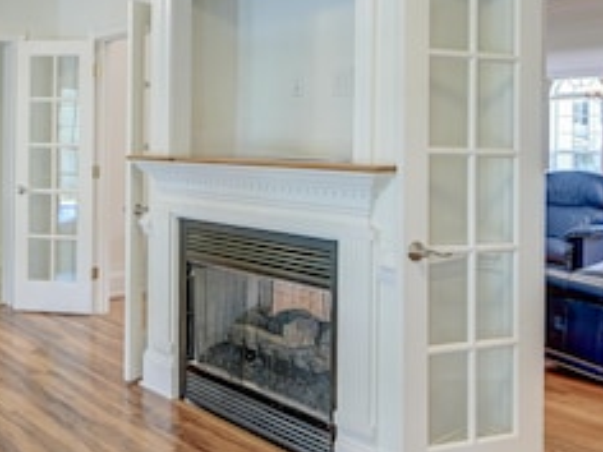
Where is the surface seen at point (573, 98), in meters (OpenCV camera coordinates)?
(3.58, -1.79, 10.38)

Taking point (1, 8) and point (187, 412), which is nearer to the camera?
point (187, 412)

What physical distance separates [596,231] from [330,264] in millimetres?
4412

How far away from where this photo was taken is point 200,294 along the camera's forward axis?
11.5ft

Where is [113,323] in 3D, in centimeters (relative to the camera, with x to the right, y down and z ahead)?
(-135, 67, 502)

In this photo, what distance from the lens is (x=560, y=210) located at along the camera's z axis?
7.20 meters

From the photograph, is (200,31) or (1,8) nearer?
(200,31)

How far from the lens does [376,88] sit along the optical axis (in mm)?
2612

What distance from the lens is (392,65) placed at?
255 centimetres

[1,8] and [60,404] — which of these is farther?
[1,8]

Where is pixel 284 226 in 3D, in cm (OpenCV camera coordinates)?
(-9, -1, 302)

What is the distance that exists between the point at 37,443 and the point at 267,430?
971mm

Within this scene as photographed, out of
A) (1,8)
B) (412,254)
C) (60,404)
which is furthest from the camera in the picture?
(1,8)

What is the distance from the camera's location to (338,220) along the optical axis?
9.21ft

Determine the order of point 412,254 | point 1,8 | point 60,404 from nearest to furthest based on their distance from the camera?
point 412,254, point 60,404, point 1,8

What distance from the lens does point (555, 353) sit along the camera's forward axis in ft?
14.8

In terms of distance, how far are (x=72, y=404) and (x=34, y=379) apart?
439 millimetres

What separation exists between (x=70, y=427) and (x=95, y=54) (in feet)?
9.22

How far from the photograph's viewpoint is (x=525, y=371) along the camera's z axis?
2.83 m

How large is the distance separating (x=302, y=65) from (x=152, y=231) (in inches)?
44.8

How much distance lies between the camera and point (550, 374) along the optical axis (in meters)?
4.53

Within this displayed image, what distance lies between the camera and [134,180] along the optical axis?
380cm

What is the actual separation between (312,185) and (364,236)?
11.4 inches
